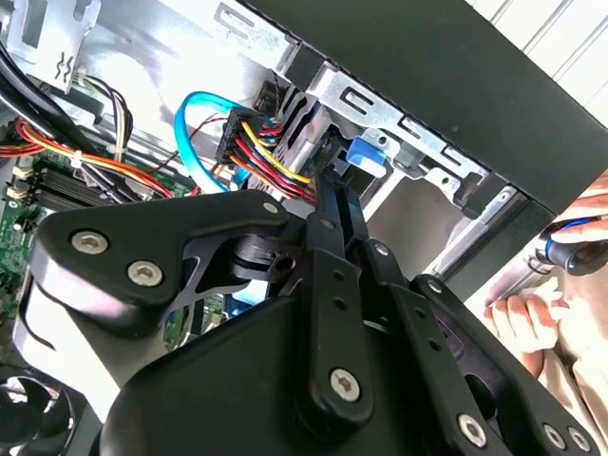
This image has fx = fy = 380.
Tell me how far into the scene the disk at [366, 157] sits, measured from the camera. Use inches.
5.9 in
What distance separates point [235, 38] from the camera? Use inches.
4.6 in
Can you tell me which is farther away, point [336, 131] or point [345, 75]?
point [336, 131]
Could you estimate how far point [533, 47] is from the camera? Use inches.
11.6 in
